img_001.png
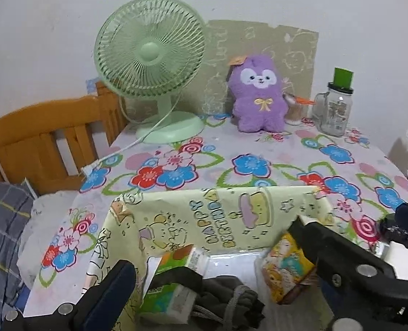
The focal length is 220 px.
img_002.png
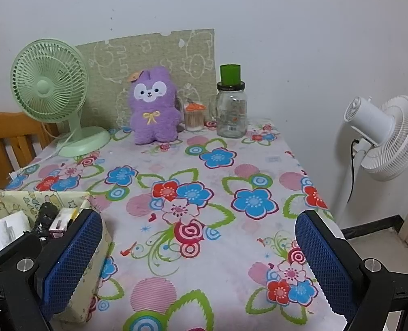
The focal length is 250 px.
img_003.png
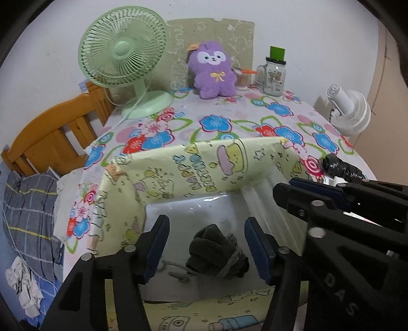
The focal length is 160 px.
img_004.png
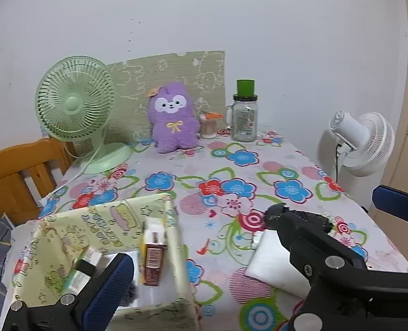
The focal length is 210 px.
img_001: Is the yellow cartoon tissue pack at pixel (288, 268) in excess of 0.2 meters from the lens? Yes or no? No.
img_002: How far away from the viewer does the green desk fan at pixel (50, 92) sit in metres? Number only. 0.488
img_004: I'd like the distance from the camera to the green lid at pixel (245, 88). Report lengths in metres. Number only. 0.567
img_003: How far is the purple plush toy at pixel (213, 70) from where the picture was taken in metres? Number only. 0.390
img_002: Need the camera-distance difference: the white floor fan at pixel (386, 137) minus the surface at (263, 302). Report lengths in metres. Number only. 0.341
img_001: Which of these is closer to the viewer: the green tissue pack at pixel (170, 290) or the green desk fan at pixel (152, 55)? green tissue pack
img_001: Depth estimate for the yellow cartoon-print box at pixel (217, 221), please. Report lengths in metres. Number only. 0.206
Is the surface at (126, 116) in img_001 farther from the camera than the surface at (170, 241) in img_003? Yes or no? Yes.
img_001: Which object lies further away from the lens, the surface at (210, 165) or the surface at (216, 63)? surface at (216, 63)
